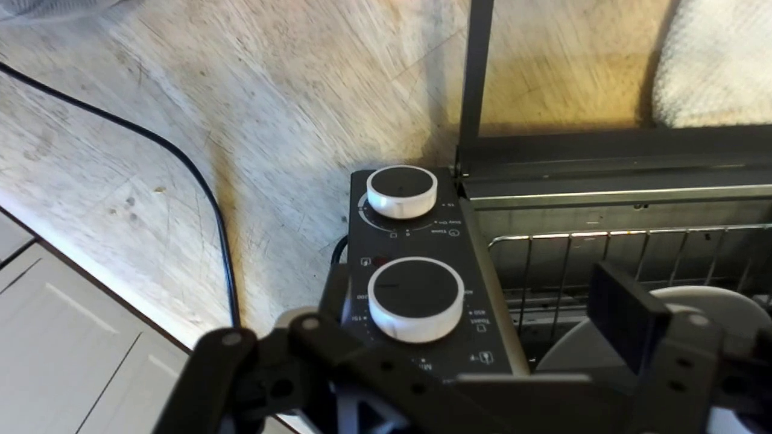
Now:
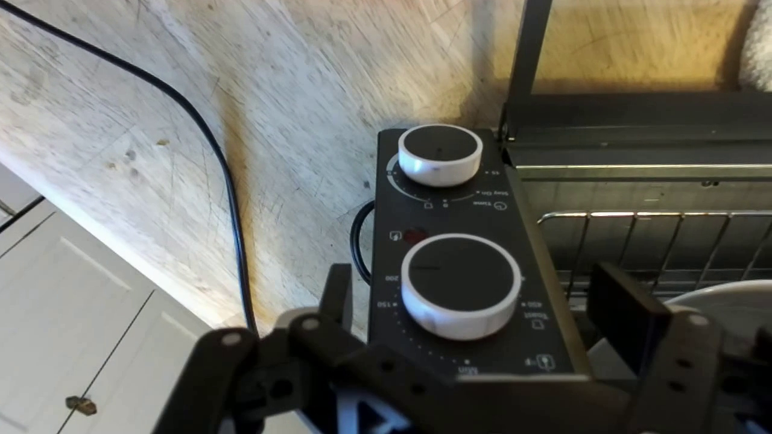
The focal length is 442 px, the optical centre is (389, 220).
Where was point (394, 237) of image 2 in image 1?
[364, 263]
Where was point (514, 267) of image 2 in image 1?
[459, 282]
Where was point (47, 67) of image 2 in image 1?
[58, 127]
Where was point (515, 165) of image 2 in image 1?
[469, 197]
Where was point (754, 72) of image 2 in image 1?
[662, 112]
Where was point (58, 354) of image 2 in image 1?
[42, 403]
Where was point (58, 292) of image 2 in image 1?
[43, 338]
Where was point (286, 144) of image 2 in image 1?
[271, 186]
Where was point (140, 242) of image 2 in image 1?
[138, 280]
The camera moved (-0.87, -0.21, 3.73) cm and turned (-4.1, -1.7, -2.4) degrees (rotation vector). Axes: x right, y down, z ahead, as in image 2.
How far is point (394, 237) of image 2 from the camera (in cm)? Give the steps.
Same point in image 1: (364, 263)
Lens distortion: small
Without the rotation = (364, 263) rotated by (4.1, 1.7, 2.4) degrees = (376, 230)
Disparity in x = 376 - 394 = -18 px
Pixels from centre = 376 - 389 = -13 px
Depth = (focal length * move right - pixels from centre * move ahead) / disparity = (442 * (-0.87) - (-13) * 3.73) / (-18) = (-384.54 - (-48.49)) / (-18) = -336.05 / (-18) = 18.7 cm
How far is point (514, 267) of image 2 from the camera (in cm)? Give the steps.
Same point in image 1: (459, 282)
Lens distortion: small
Without the rotation = (459, 282) rotated by (4.1, 1.7, 2.4) degrees = (470, 253)
Disparity in x = 470 - 514 = -44 px
Pixels from centre = 470 - 389 = 81 px
Depth = (focal length * move right - pixels from centre * move ahead) / disparity = (442 * (-0.87) - 81 * 3.73) / (-44) = (-384.54 - 302.13) / (-44) = -686.67 / (-44) = 15.6 cm
